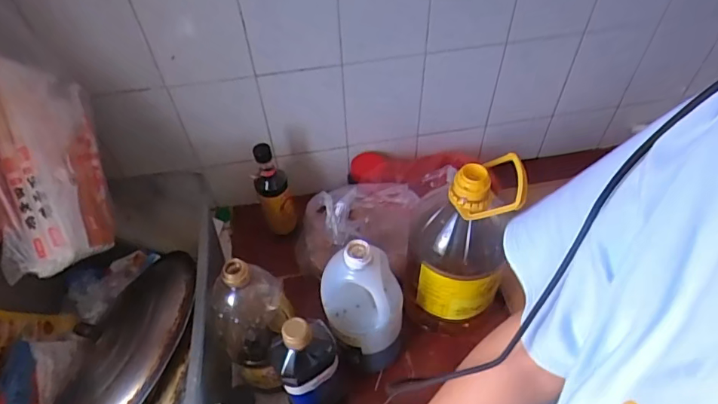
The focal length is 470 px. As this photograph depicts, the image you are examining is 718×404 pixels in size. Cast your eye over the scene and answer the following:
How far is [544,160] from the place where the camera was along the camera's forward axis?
103.2 cm

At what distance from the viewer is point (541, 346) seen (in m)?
0.36

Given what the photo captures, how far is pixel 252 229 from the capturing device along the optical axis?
3.231 ft

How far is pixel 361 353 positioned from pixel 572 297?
440mm

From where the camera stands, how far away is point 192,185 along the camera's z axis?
771 millimetres

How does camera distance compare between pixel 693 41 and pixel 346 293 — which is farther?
pixel 693 41

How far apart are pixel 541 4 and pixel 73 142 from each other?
2.413ft

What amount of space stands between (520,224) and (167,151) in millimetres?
674

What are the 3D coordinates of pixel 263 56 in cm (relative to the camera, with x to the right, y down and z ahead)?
(-15.4, -23.5, 76.2)

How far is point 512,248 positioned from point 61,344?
29.34 inches

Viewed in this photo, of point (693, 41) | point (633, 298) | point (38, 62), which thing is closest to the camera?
point (633, 298)

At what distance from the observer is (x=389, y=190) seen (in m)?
0.87

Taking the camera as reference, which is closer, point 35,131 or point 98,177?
point 35,131

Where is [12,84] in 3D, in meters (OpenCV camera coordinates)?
(-0.438, -0.149, 0.596)

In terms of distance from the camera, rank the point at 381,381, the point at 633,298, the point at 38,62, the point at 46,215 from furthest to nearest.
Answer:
the point at 381,381 > the point at 38,62 > the point at 46,215 > the point at 633,298

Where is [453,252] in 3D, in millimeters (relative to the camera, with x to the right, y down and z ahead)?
(130, 70, 646)

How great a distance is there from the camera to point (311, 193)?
1004mm

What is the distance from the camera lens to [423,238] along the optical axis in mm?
675

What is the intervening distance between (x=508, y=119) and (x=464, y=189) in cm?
41.0

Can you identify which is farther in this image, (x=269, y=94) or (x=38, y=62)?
(x=269, y=94)

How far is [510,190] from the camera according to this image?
3.165ft

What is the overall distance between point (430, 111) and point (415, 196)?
0.598 ft

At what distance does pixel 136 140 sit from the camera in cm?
82.8
